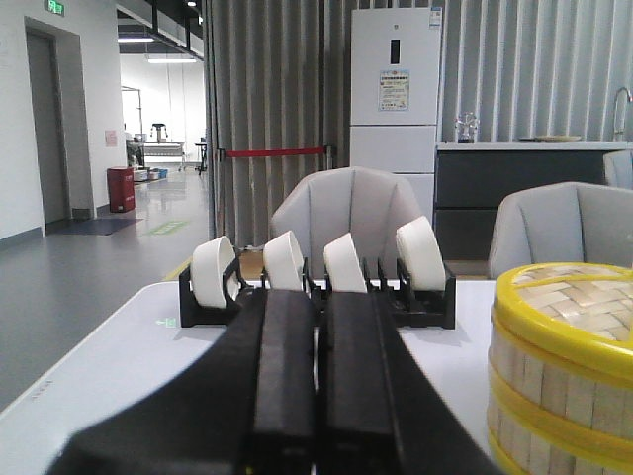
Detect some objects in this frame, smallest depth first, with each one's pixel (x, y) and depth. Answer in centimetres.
1. yellow bamboo steamer: [561, 351], 34.5 cm
2. white cup: [341, 260], 70.2 cm
3. white cup: [417, 247], 71.0 cm
4. white cup: [210, 259], 71.6 cm
5. white cup: [283, 256], 71.7 cm
6. light gray chair: [569, 222], 112.7 cm
7. light gray chair: [369, 204], 163.2 cm

